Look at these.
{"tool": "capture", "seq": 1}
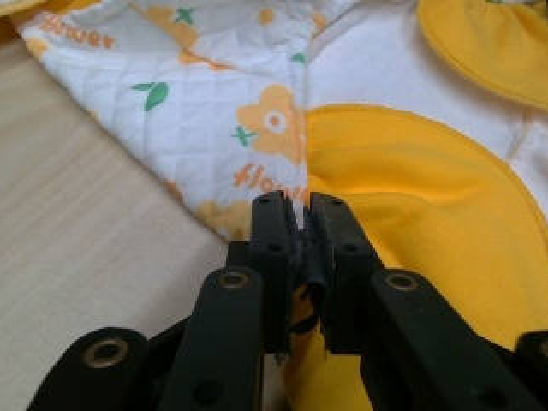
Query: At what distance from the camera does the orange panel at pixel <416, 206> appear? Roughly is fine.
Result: 10 centimeters
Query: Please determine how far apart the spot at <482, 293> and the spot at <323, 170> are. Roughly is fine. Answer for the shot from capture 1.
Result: 5 centimeters
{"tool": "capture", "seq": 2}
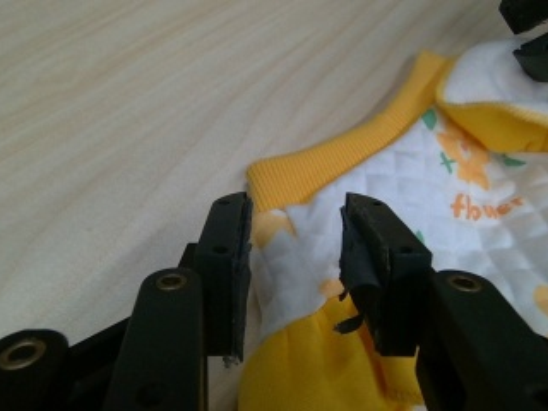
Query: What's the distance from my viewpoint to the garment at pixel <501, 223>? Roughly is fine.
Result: 12 centimeters
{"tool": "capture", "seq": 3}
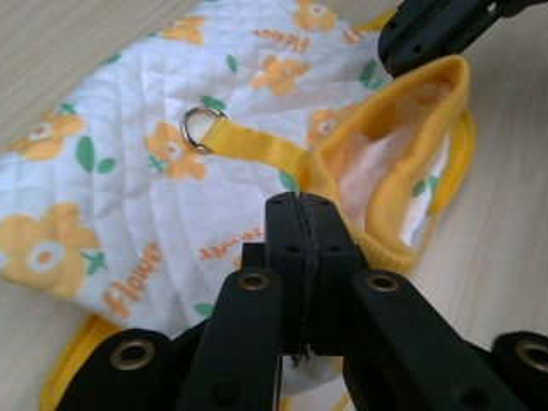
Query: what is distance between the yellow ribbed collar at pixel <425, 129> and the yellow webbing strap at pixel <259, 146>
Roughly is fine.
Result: 7 centimeters
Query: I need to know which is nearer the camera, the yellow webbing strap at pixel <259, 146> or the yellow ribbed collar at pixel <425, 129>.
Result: the yellow ribbed collar
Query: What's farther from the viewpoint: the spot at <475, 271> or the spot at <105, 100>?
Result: the spot at <475, 271>
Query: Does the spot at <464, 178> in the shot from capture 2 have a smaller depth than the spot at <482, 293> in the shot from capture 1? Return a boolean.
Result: false
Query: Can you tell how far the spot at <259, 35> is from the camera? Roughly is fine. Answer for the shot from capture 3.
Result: 19 centimeters
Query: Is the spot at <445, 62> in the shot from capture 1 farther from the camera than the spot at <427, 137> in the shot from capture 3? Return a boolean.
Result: true
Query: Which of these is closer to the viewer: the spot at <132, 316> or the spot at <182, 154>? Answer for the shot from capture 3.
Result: the spot at <132, 316>
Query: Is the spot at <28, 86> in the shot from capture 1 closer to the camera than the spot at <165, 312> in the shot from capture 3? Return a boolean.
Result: false
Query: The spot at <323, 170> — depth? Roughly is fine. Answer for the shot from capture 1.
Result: 11 centimeters
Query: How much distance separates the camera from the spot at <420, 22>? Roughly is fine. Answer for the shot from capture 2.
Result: 19 centimeters
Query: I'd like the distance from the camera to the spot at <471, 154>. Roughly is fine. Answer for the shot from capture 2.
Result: 13 centimeters
